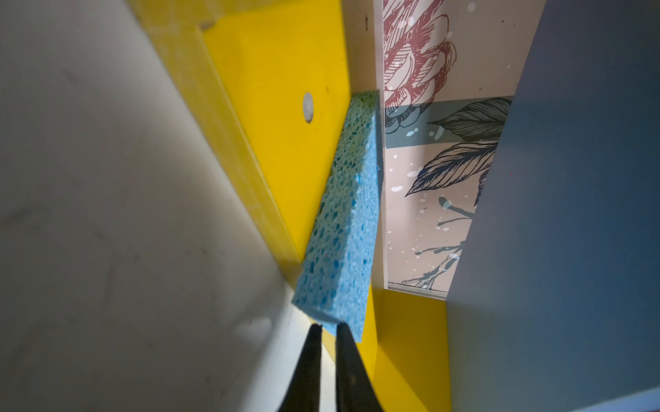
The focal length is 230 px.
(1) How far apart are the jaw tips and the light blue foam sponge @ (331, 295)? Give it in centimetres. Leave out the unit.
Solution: 2
